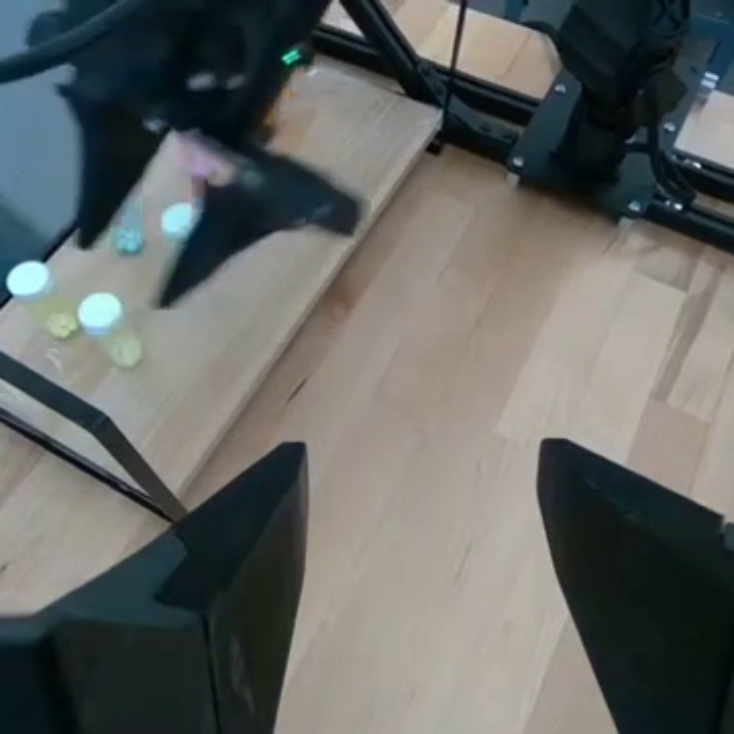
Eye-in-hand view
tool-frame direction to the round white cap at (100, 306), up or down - Down.
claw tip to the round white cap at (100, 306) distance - 0.359 metres.
